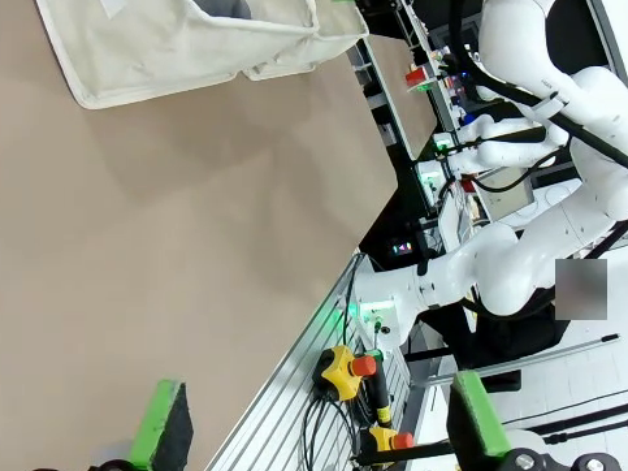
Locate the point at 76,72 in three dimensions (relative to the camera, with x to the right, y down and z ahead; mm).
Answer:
(-199, -139, 347)

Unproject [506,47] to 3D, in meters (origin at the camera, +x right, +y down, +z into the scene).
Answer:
(0.256, -0.253, 0.563)

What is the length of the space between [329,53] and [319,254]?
0.32 m

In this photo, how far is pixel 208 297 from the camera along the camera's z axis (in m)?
0.44

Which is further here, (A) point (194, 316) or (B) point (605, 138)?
(B) point (605, 138)

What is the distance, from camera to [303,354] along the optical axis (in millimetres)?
834

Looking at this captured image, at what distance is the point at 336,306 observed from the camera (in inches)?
39.40

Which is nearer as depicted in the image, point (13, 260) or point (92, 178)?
point (13, 260)

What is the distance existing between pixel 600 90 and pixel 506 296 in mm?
467

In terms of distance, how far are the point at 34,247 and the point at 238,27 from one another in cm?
22.7

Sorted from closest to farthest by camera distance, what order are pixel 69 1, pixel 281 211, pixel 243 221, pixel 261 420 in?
pixel 69 1 < pixel 243 221 < pixel 281 211 < pixel 261 420

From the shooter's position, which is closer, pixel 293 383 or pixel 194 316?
pixel 194 316

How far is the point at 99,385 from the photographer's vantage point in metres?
0.30

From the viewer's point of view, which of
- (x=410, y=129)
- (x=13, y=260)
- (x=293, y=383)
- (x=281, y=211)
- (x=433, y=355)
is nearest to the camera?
(x=13, y=260)

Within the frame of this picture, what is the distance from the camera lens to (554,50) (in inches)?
153.65

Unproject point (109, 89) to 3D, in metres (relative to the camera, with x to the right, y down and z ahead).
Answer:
(-0.169, -0.123, 0.356)

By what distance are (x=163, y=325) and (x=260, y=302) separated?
5.92 inches

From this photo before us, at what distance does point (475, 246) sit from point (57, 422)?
3.013ft

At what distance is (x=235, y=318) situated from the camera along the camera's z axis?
46.5 centimetres

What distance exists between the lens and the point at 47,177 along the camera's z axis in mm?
309

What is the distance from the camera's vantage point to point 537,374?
10.740 feet

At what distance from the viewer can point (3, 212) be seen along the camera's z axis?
0.27 metres

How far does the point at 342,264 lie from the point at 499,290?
0.40 meters
